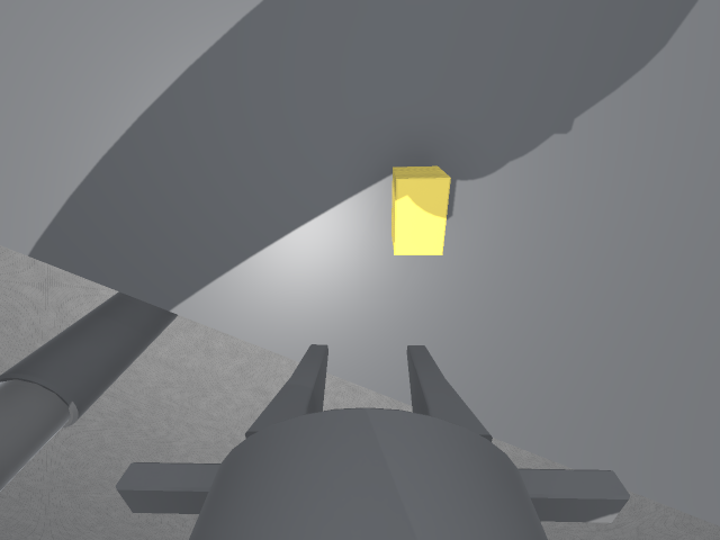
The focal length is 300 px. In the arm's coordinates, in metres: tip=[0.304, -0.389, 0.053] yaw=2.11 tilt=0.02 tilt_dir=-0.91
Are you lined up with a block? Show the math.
Block: at (419, 209)
Going straight down, the gripper lands at: (371, 222)
Error right in the picture: about 0.029 m
Error up in the picture: about 0.023 m
Picture right, in the arm's axes = (cos(yaw), sin(yaw)) = (cos(2.11), sin(2.11)) = (-0.513, 0.858)
Picture up, in the arm's axes = (-sin(yaw), cos(yaw)) = (-0.858, -0.513)
Move = error right * picture right + error up * picture up = 0.029 * (-0.513, 0.858) + 0.023 * (-0.858, -0.513) = (-0.035, 0.013) m
Goal = tip + move = (0.304, -0.389) + (-0.035, 0.013) = (0.269, -0.376) m
Distance to move = sqrt((-0.035)^2 + 0.013^2) = 0.037 m
Lined up (within 0.02 m)? 0.037 >= 0.02, so no
